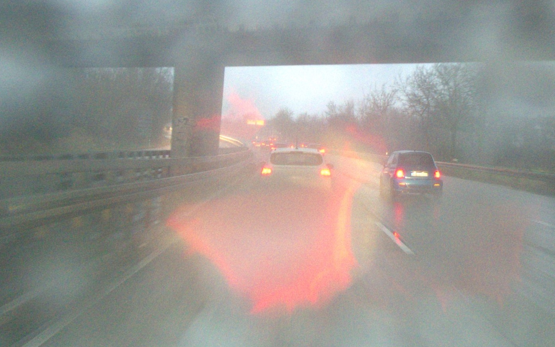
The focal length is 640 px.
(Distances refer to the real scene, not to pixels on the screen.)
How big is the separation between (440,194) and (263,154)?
7438mm

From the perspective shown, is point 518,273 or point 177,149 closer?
point 518,273

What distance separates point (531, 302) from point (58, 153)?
26.3ft

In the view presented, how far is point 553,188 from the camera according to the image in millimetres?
25007

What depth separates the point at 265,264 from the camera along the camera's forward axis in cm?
1361

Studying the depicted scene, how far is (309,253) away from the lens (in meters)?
13.5

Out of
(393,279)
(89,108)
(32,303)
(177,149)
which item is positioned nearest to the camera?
(32,303)

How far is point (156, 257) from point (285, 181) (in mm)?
5130

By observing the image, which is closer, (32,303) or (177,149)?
(32,303)

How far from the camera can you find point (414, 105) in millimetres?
18888

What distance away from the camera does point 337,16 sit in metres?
18.4

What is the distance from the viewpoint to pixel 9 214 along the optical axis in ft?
25.3

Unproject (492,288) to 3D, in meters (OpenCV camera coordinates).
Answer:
(2.38, 1.22, 7.01)

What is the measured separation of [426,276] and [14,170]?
201 inches

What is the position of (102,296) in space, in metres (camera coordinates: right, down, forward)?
(-1.79, 1.20, 6.76)

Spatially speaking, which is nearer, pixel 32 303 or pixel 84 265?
pixel 32 303

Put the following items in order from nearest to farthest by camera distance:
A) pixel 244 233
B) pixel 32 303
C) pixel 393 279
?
1. pixel 32 303
2. pixel 393 279
3. pixel 244 233

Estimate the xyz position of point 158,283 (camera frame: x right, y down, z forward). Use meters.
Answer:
(-1.27, 1.13, 7.07)

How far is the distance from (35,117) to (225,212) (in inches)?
1542

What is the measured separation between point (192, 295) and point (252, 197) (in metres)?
6.92

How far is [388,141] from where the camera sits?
19135mm

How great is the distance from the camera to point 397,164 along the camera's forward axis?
19060mm

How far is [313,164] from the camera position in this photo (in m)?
13.7
